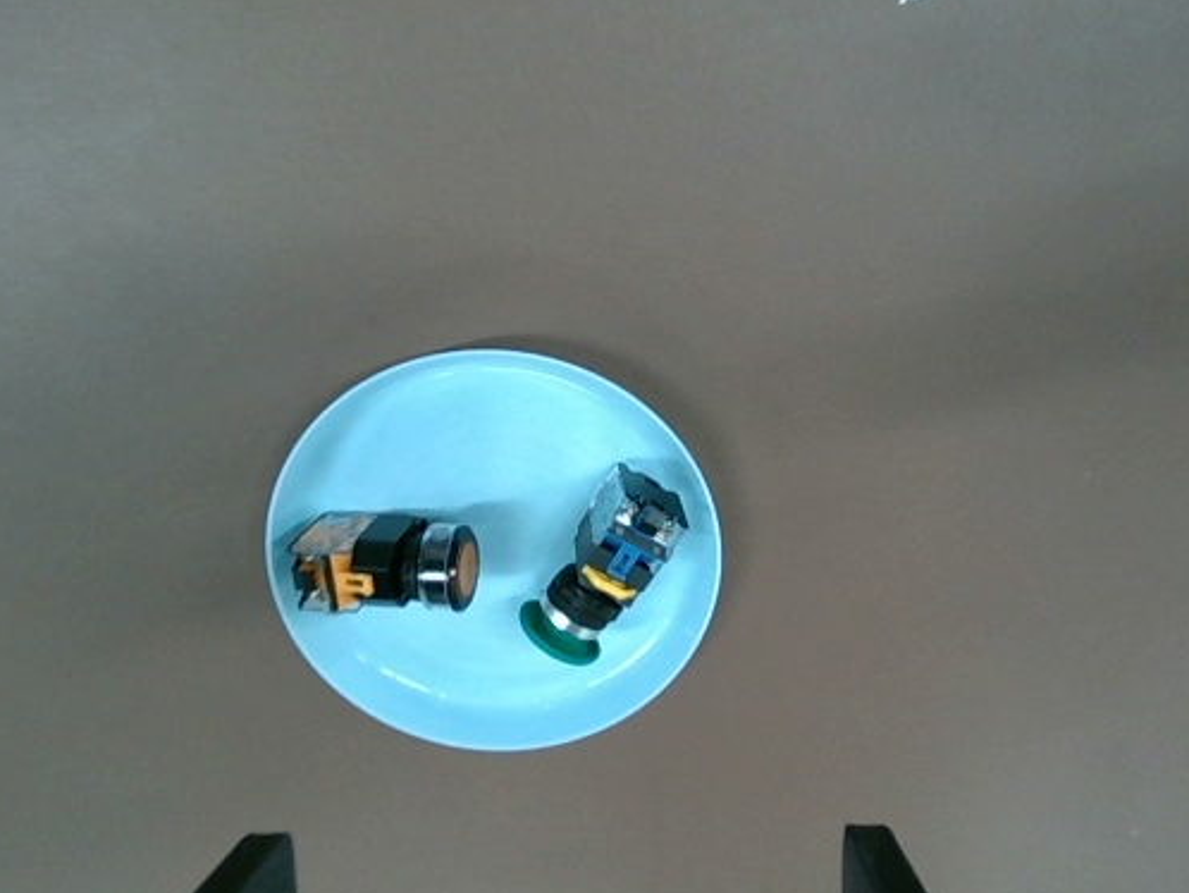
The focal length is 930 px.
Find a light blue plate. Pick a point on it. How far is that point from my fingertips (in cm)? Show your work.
Where the fingertips would meet: at (574, 847), depth ~ 16.4 cm
Light blue plate: at (495, 440), depth ~ 37.9 cm
Forward = object depth - fingertip depth = 37.9 - 16.4 = 21.5 cm
Right of the fingertips ~ -4.6 cm
Down from the fingertips ~ -8.6 cm
Total distance = sqrt(forward**2 + right**2 + down**2) = sqrt(21.5**2 + (-4.6)**2 + (-8.6)**2) = 23.6 cm
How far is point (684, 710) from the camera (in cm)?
43.8
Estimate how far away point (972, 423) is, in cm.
38.5
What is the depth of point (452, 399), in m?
0.37
